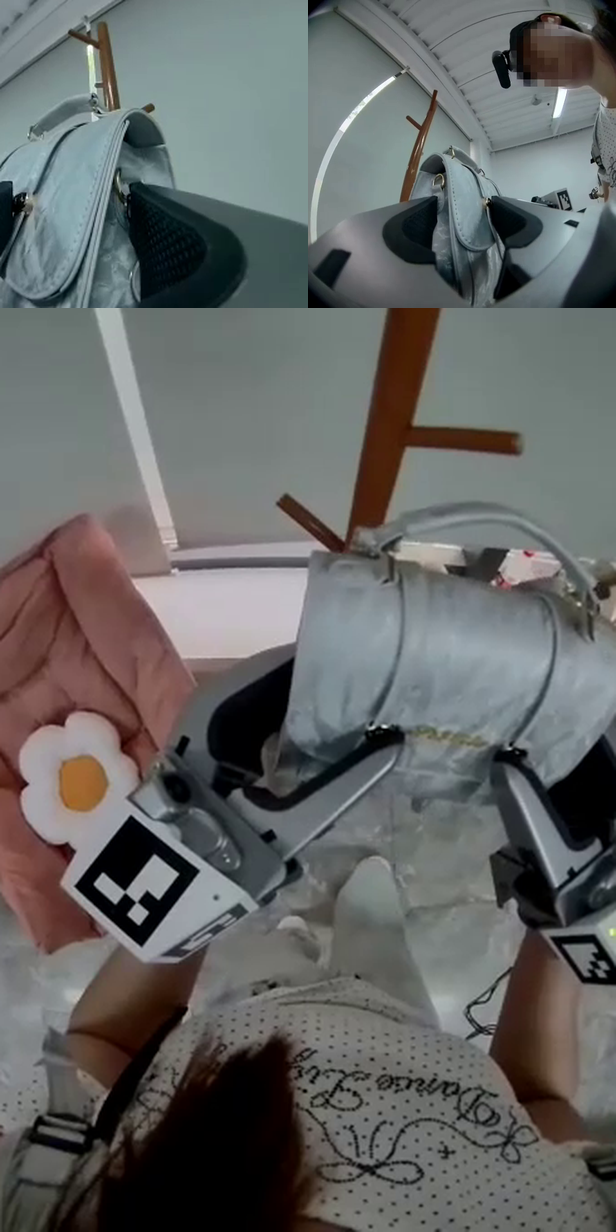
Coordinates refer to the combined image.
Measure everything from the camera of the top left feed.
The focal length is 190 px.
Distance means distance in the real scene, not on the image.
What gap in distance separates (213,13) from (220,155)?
67.5 centimetres

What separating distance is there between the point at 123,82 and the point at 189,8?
1.796 feet

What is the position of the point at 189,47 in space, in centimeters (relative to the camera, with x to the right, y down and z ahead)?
(19.9, -48.2, 85.9)

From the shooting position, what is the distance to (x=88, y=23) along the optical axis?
3.656 feet

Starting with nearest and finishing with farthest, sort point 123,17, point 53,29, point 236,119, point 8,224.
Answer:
point 8,224 < point 236,119 < point 123,17 < point 53,29

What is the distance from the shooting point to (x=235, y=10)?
0.797 meters

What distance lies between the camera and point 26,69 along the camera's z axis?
136.7 centimetres

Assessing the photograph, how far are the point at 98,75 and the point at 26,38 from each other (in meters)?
0.929

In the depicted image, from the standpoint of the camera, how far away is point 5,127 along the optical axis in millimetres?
1291

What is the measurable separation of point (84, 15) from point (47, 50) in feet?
1.611

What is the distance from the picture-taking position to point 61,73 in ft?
3.788

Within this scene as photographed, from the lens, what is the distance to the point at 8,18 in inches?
42.05

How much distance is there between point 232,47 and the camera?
0.792m

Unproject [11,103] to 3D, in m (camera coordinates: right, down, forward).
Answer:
(-1.240, -0.391, 1.335)

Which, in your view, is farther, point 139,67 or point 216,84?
point 139,67

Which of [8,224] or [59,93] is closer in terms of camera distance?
[8,224]

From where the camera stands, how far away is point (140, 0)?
1012mm
